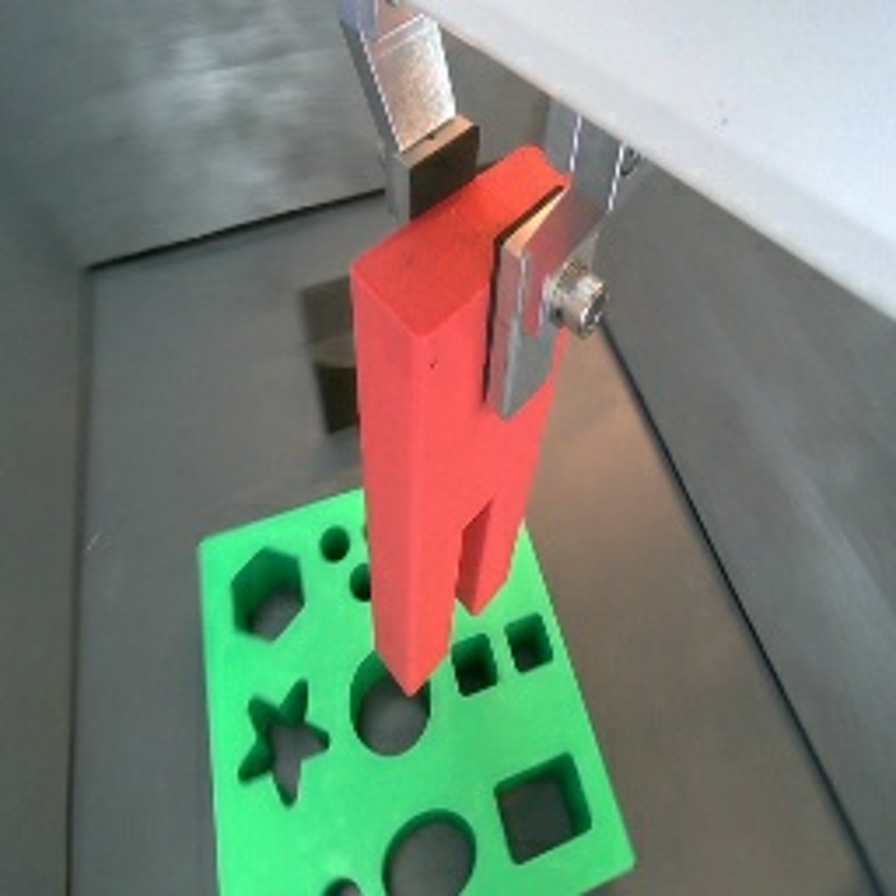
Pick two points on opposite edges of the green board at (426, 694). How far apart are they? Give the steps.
True size ≈ 23.5 cm
Edges: (208, 706), (575, 687)
Size in pixels = sqrt((575 - 208)^2 + (706 - 687)^2) = 367 px
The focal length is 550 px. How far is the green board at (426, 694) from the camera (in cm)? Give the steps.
Distance = focal length * true size / size in pixels = 550 * 23.5 / 367 = 35.2 cm
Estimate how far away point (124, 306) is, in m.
0.551
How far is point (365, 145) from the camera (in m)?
0.613
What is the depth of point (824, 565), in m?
0.398
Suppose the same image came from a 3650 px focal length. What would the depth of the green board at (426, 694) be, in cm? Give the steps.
Distance = focal length * true size / size in pixels = 3650 * 23.5 / 367 = 233.7 cm
